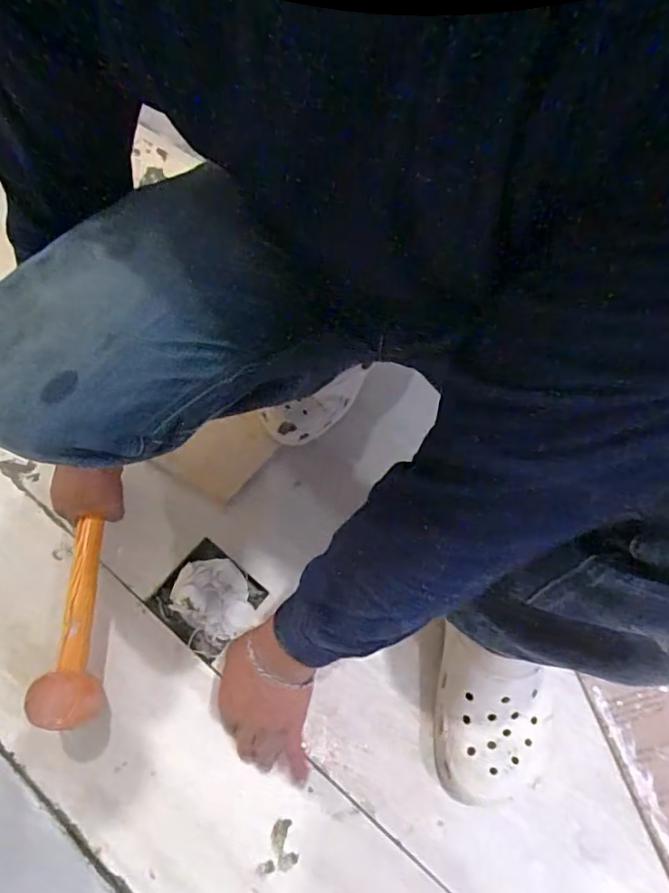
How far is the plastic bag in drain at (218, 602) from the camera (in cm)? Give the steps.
Edge pixels: (188, 563), (236, 637)
Actual span ≈ 10.0 cm
Span in pixels = √((236 − 188)² + (637 − 563)²) = 88 px
Focal length ≈ 540 px
Distance = focal length × actual span / span in pixels = 540 × 10.0 / 88 = 61.4 cm
